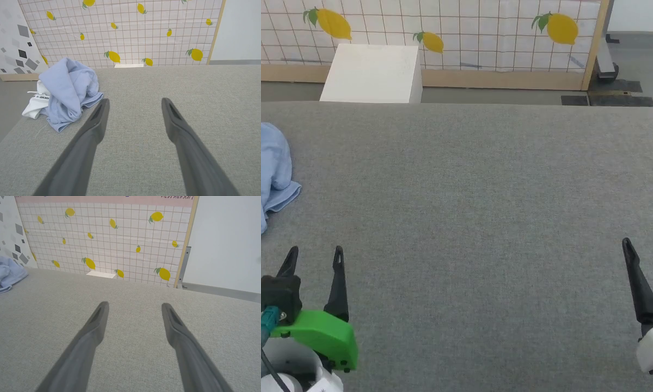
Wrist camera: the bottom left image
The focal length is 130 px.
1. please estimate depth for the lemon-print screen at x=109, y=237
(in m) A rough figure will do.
roughly 0.93m
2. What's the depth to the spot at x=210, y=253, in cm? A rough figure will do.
roughly 98cm
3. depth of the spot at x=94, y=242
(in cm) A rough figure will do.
roughly 97cm
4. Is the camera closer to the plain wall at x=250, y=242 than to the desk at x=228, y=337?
no
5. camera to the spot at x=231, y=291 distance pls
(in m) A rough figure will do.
roughly 1.08m
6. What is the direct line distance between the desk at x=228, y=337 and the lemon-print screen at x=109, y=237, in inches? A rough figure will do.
roughly 35in
